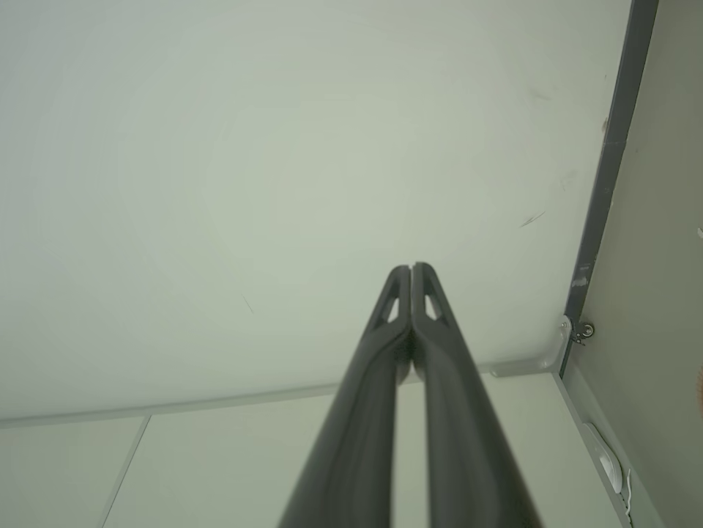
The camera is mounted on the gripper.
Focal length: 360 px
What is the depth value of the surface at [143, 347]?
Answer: around 99.9 cm
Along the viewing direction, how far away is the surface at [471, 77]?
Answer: around 60.1 cm
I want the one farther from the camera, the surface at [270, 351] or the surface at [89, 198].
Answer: the surface at [270, 351]
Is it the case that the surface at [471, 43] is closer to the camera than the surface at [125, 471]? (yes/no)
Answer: yes
